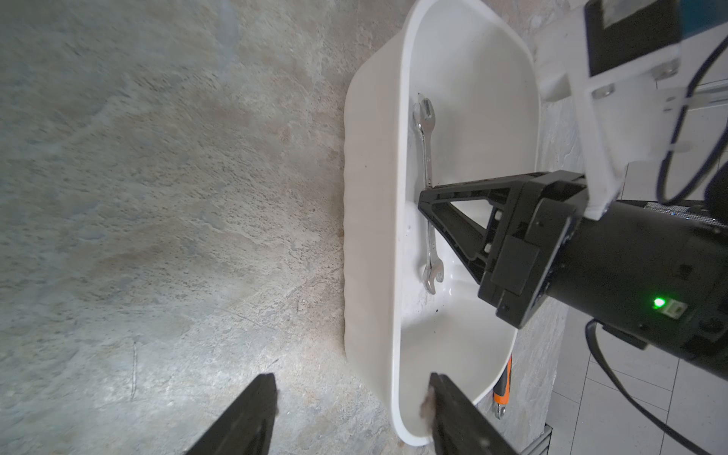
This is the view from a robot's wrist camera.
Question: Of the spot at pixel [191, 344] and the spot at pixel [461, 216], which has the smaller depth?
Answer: the spot at pixel [191, 344]

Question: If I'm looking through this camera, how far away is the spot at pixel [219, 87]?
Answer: 4.8 inches

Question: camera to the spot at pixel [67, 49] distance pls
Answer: 3.7 inches

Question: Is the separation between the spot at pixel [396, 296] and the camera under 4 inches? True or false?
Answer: false

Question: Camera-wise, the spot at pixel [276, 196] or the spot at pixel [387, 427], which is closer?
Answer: the spot at pixel [276, 196]

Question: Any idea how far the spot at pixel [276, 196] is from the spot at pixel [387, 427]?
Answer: 8.5 inches

